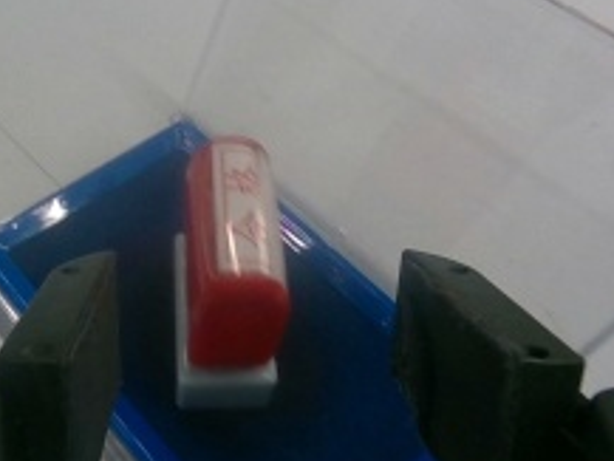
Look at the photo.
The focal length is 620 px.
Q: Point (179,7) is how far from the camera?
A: 27.1 centimeters
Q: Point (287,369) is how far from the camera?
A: 16.3 centimeters
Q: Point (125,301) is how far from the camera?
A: 16.4 centimeters
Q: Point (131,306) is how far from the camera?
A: 16.4 centimeters
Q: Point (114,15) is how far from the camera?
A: 26.0 centimeters
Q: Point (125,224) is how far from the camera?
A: 17.9 centimeters
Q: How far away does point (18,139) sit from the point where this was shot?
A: 21.0 centimeters
